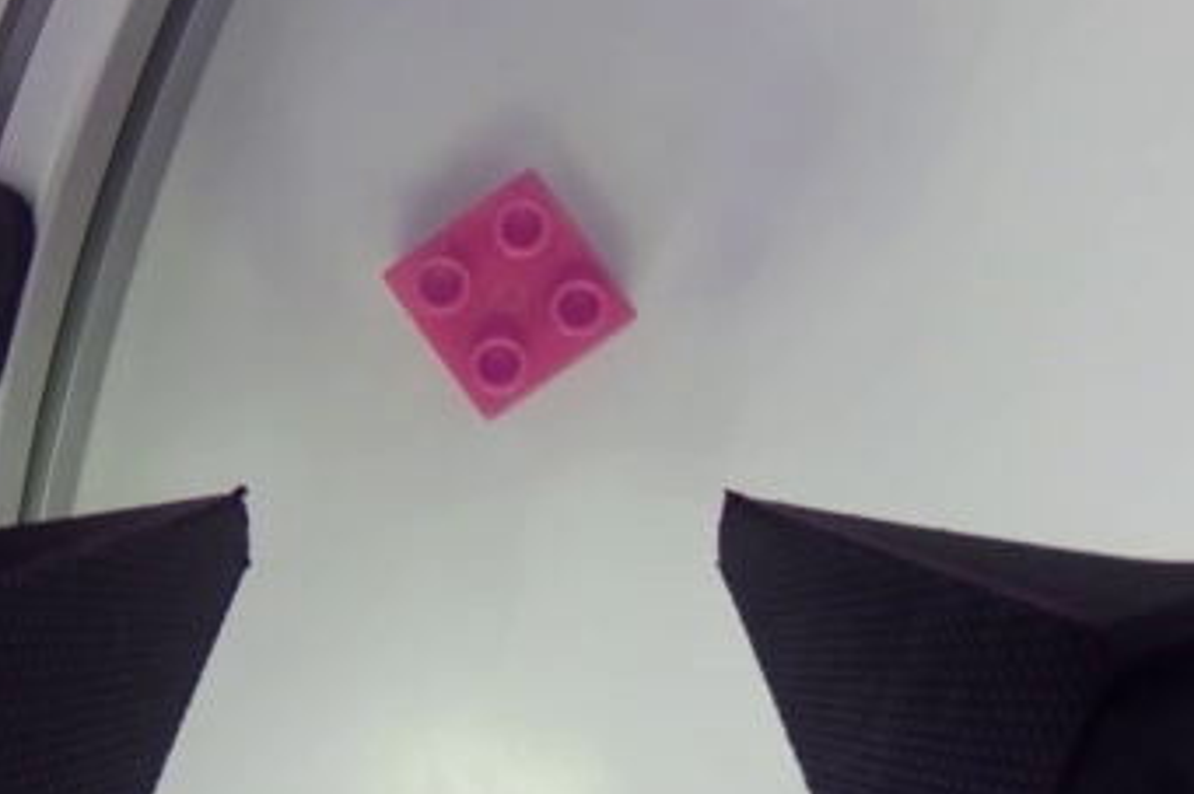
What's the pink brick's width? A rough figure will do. 0.03 metres
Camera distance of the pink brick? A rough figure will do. 0.13 metres
